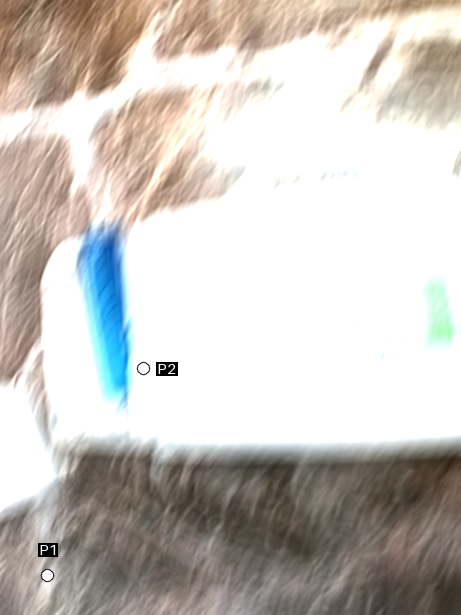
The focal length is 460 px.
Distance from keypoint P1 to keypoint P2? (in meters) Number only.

0.096

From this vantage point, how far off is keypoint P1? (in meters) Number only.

0.134

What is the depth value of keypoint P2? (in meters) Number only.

0.107

